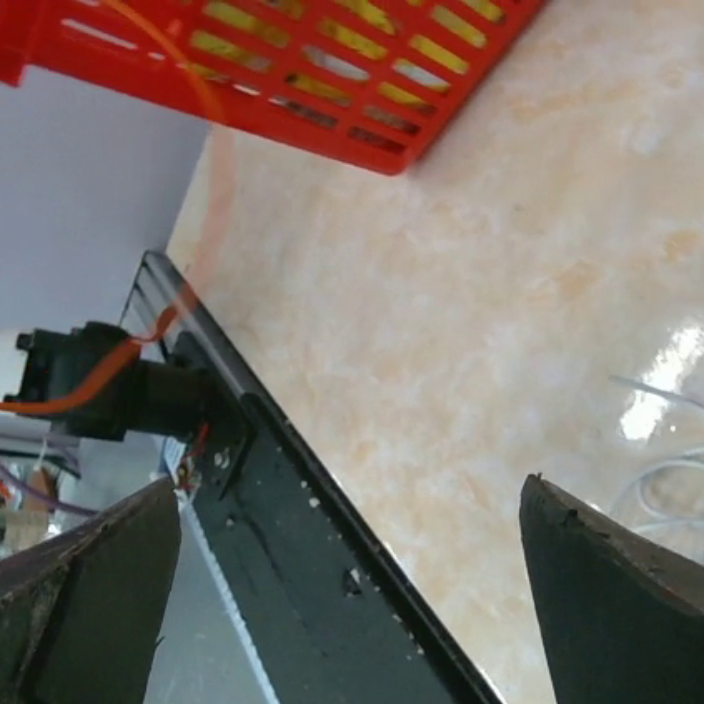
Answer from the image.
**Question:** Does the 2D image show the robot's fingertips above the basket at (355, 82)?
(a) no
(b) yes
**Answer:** (a)

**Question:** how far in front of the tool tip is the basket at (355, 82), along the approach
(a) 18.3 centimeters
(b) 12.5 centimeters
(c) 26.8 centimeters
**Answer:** (c)

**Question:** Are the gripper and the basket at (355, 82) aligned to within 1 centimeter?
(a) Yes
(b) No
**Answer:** (b)

